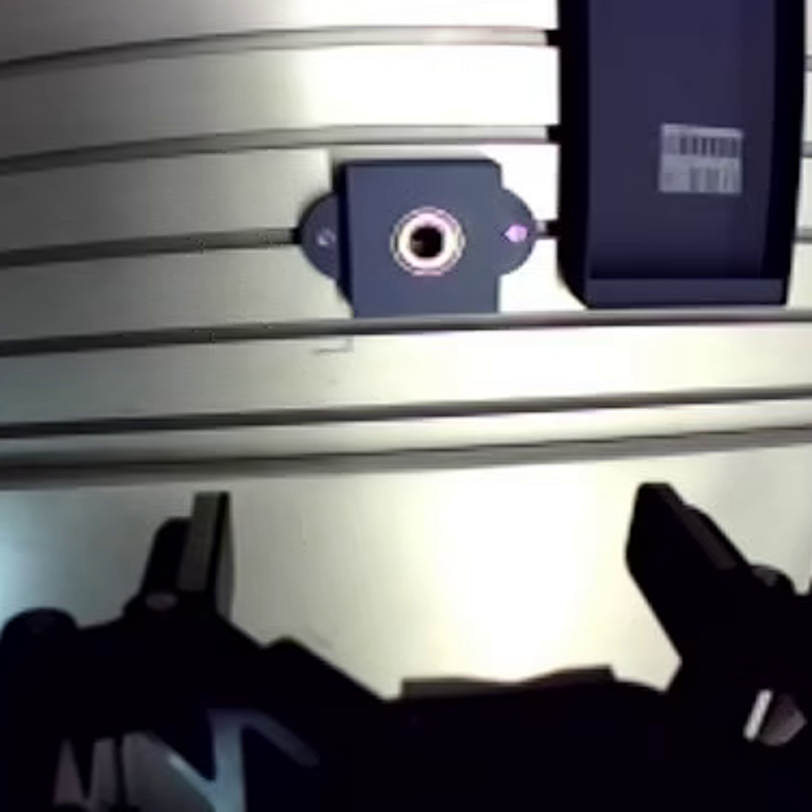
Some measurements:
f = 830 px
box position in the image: x=672, y=236
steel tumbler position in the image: No steel tumbler visible
